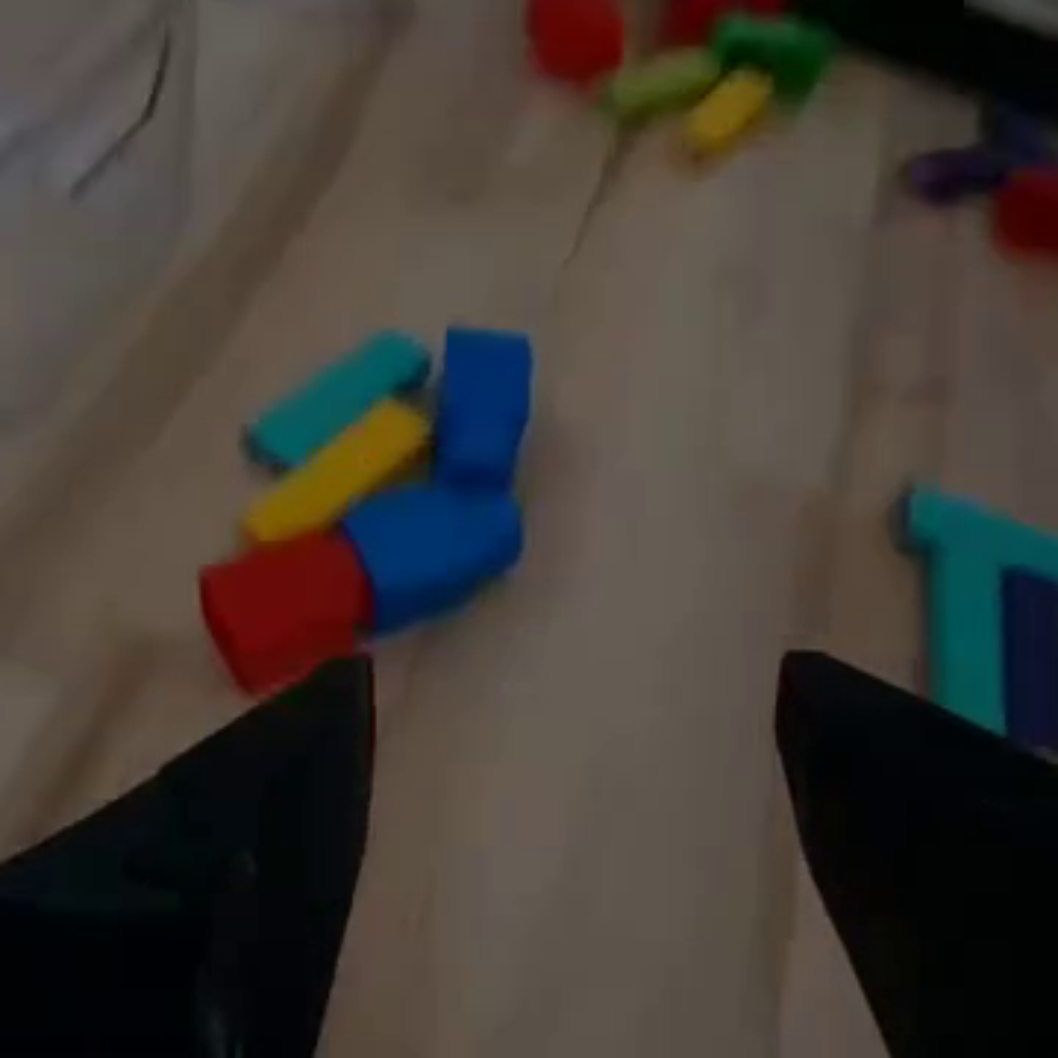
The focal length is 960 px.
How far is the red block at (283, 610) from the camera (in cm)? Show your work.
Physical size ≈ 4.7 cm
Endpoints: (215, 637), (366, 579)
Size in pixels = √((366 − 215)² + (637 − 579)²) = 162 px
Distance = focal length × physical size / size in pixels = 960 × 4.7 / 162 = 27.9 cm
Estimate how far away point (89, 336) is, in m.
0.36
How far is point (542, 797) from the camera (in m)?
0.30
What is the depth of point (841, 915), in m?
0.09
